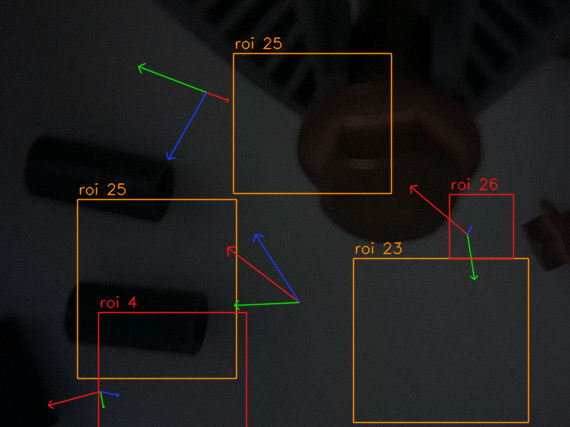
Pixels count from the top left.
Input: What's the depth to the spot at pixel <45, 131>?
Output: About 22.6 cm
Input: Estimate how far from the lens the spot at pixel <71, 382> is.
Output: About 21.5 cm
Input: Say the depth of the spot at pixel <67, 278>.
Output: About 21.9 cm
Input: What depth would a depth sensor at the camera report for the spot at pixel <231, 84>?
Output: About 24.1 cm
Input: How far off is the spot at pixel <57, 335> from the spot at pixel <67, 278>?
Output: About 3.0 cm
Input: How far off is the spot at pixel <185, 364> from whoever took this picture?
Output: About 21.8 cm
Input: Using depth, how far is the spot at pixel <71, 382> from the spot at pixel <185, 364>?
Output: About 6.0 cm
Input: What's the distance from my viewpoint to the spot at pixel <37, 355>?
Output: About 21.4 cm
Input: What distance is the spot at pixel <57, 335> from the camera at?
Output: About 21.6 cm
